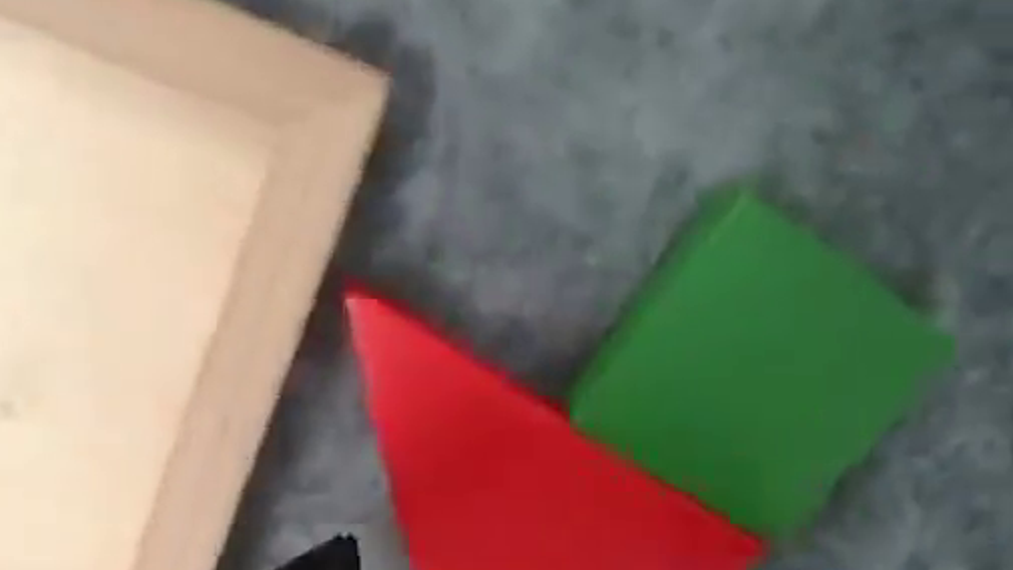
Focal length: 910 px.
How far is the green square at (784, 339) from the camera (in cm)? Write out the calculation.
Physical span ≈ 3.6 cm
Edge pixels: (676, 487), (845, 258)
Span in the image = sqrt((845 - 676)^2 + (487 - 258)^2) = 285 px
Depth = focal length * physical span / span in the image = 910 * 3.6 / 285 = 11.5 cm
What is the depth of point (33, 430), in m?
0.129
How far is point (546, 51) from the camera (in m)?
0.113
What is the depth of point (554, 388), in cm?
13.0
